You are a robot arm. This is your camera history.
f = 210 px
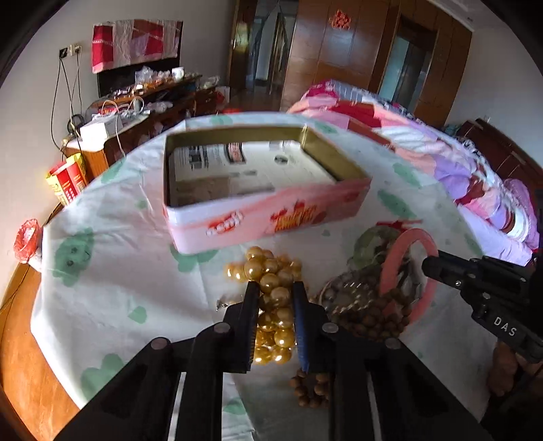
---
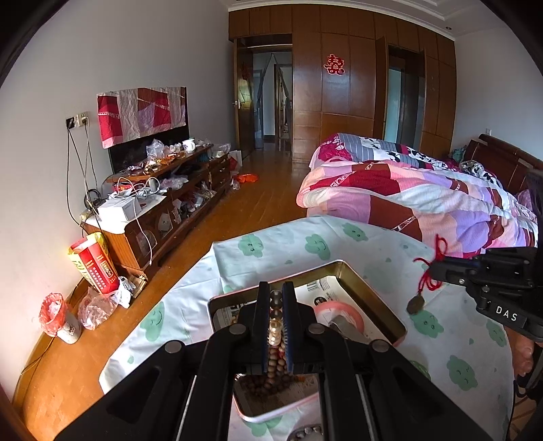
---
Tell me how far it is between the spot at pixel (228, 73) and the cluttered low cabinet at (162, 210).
242.0 cm

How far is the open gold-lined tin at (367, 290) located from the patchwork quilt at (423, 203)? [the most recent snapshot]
61.3 cm

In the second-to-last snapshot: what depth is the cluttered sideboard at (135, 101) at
79.9 cm

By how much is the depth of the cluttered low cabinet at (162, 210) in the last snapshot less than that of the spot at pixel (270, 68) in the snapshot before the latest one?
236.8 cm

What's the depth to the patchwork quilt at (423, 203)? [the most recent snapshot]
63.1 cm

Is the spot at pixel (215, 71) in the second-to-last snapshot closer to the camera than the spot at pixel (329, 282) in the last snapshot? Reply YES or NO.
NO

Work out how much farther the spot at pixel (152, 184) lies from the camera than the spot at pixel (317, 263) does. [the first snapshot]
2.8 cm

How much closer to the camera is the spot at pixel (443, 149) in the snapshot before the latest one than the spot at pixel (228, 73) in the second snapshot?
171.0 cm

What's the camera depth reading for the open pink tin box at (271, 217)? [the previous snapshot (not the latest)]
16.7 cm

